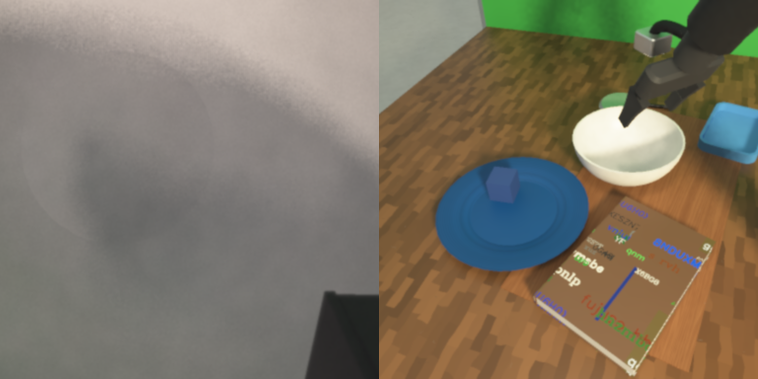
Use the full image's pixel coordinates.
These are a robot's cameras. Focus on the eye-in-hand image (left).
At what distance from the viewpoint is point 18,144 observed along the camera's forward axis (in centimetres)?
19.8

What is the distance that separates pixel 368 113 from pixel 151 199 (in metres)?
0.08

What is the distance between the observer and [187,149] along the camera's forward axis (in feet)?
0.67

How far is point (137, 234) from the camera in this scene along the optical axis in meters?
0.20

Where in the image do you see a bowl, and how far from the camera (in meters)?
[102,170], 0.201 meters

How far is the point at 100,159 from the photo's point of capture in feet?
0.66

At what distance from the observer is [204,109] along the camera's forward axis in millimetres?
204

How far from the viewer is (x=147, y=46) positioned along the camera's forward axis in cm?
20.1

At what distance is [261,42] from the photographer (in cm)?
19.3

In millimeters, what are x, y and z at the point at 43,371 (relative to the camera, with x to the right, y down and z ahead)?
(-46, 57, 170)

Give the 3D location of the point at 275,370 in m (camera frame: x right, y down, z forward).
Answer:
(0.024, 0.052, 0.161)

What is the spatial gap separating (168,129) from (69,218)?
0.05 meters

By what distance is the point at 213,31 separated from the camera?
0.648 feet
